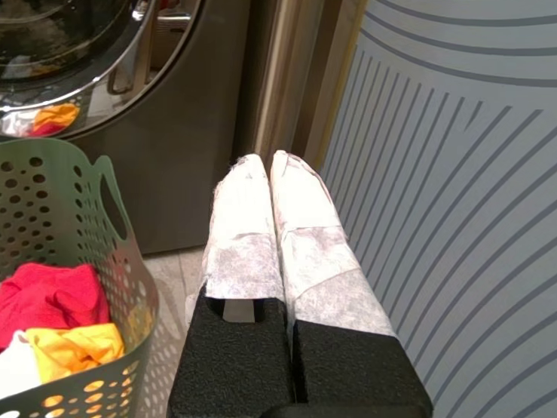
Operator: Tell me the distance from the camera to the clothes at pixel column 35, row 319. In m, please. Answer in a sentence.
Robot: The camera is 0.637 metres from the clothes at pixel column 35, row 319.
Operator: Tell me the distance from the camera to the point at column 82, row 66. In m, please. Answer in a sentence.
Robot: The camera is 0.628 metres from the point at column 82, row 66.
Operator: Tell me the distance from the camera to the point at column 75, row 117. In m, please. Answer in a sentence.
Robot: The camera is 0.658 metres from the point at column 75, row 117.
